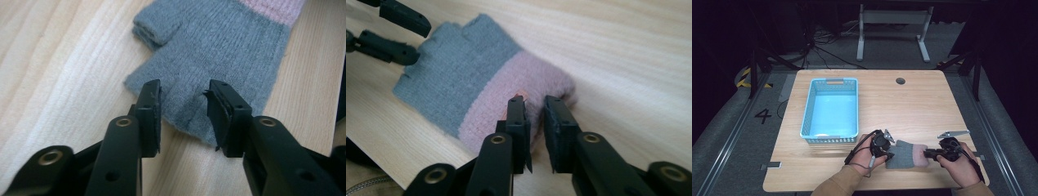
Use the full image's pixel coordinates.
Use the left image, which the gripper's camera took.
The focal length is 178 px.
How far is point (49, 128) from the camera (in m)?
0.113
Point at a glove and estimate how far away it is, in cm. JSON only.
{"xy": [220, 49], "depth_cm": 13.7}
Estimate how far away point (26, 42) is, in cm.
12.6
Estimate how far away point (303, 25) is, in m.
0.165
